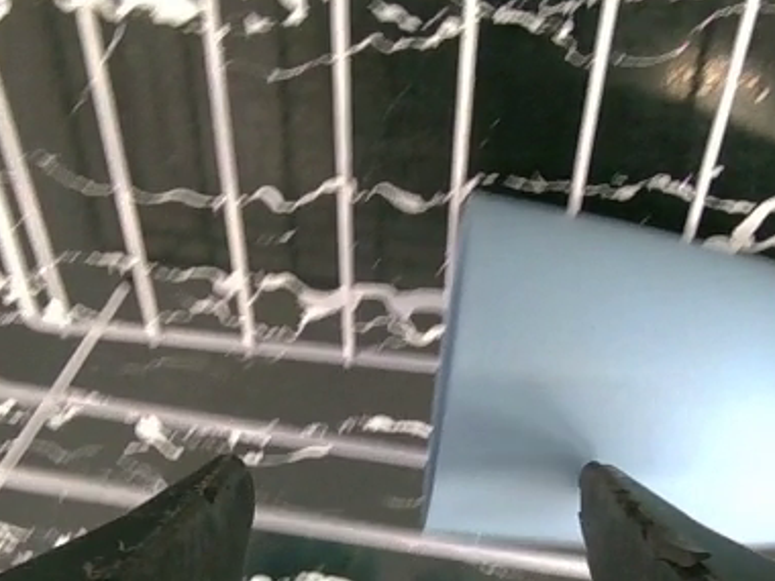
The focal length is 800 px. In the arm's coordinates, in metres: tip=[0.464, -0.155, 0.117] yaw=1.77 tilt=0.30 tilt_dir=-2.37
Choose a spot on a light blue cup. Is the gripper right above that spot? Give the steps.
Light blue cup: at (759, 392)
Spot straight below the gripper: (428, 448)
Offset right in the picture ≈ 0.063 m
Offset up in the picture ≈ 0.011 m
Picture right, in the arm's axes = (cos(yaw), sin(yaw)) = (cos(1.77), sin(1.77)) = (-0.198, 0.980)
Picture up, in the arm's axes = (-sin(yaw), cos(yaw)) = (-0.980, -0.198)
Move = offset right × picture right + offset up × picture up = 0.063 × (-0.198, 0.980) + 0.011 × (-0.980, -0.198) = (-0.023, 0.060) m
Goal = tip + move = (0.464, -0.155) + (-0.023, 0.060) = (0.441, -0.095) m
Length of the move = √((-0.023)² + 0.060²) = 0.064 m
Lined up (within 0.02 m)? 0.064 ≥ 0.02, so no
